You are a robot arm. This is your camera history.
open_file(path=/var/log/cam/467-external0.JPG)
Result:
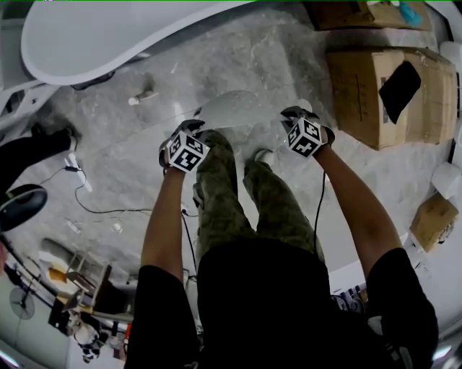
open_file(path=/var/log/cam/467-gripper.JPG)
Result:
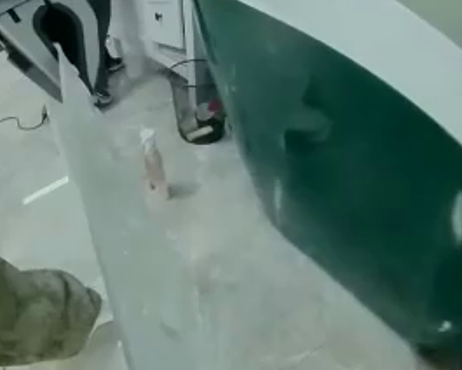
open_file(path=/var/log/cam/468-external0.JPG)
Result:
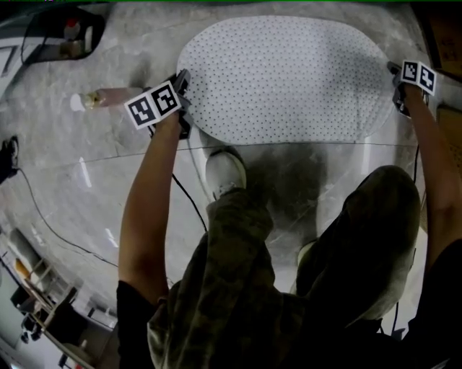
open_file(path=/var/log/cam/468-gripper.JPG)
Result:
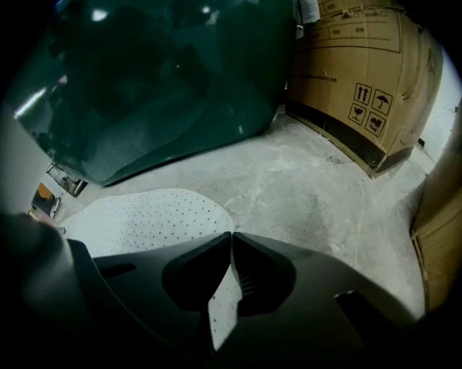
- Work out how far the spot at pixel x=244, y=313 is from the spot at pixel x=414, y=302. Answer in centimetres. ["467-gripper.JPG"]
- 44.3 cm
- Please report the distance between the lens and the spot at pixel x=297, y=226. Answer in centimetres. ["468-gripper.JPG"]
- 14.2 cm
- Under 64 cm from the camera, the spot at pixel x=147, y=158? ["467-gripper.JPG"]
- nope
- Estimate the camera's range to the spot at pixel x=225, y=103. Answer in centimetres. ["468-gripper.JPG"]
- 21.8 cm
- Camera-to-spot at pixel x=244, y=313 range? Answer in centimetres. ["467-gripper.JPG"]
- 69.0 cm
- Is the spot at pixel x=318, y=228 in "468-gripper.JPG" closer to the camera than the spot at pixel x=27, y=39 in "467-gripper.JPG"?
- yep
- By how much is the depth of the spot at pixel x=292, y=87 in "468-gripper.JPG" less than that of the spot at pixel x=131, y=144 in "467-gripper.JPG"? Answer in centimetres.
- 76.6 cm
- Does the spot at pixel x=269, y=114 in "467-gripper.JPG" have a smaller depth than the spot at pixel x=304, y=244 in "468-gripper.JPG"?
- nope
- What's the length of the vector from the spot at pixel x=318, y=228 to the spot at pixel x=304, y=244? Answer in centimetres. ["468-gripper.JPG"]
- 3.5 cm
